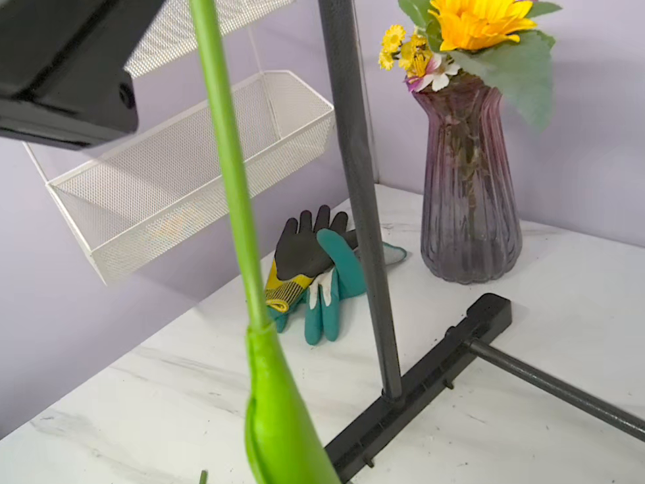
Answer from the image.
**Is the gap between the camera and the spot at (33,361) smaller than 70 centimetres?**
Yes

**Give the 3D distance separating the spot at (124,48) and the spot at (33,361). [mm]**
Approximately 578 millimetres

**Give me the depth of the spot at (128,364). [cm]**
Approximately 53.9 centimetres

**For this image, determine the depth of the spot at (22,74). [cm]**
Approximately 8.8 centimetres

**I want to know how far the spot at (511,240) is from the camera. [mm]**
Approximately 527 millimetres

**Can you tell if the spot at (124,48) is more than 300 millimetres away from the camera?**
No

